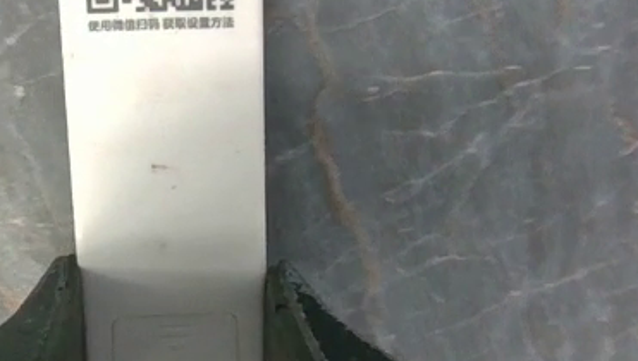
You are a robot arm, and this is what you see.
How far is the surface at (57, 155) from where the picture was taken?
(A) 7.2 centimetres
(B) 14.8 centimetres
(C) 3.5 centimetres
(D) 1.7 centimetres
B
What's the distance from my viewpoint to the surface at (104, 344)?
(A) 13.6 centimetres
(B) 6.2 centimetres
A
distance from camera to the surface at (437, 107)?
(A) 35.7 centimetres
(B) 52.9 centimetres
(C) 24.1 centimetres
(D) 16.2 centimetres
D
